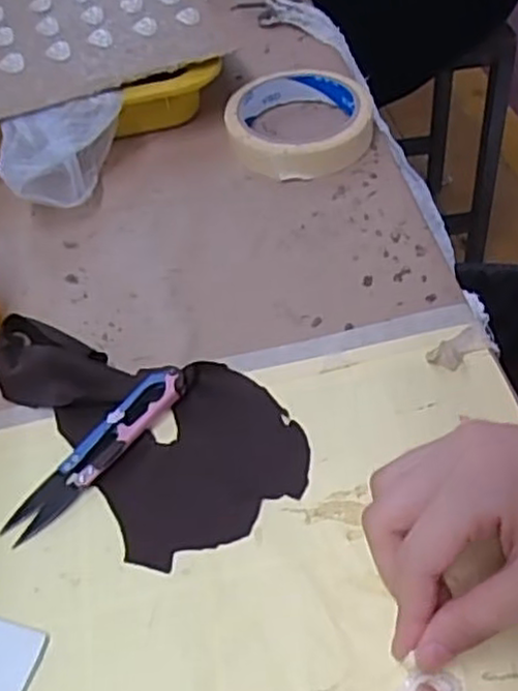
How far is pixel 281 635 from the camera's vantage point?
0.944 feet

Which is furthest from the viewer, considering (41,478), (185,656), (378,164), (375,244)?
(378,164)

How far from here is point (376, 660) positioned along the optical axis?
0.914ft

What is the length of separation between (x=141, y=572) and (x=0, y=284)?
188mm

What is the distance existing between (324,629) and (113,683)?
0.265 ft

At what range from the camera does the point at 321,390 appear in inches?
14.07

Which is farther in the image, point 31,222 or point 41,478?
point 31,222

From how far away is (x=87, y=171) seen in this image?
0.463 metres

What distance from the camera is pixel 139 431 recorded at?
0.345 m

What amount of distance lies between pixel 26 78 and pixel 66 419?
244 mm

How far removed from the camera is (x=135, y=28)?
0.507 m

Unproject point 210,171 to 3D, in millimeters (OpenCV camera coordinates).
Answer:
(-31, -115, 477)

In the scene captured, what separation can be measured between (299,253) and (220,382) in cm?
10.1

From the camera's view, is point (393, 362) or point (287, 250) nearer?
point (393, 362)

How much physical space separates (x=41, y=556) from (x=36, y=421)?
2.68 inches

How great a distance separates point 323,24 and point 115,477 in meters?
0.403

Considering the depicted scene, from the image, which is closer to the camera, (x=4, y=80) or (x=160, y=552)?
(x=160, y=552)

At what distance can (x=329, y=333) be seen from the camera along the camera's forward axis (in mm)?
380

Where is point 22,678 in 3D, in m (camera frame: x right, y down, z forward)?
(-0.087, 0.124, 0.290)

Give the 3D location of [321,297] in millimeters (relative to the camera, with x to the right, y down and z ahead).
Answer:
(35, -27, 394)

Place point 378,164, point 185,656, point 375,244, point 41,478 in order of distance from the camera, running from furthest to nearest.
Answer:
point 378,164
point 375,244
point 41,478
point 185,656

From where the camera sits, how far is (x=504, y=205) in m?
1.497

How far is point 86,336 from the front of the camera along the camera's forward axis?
39.4cm
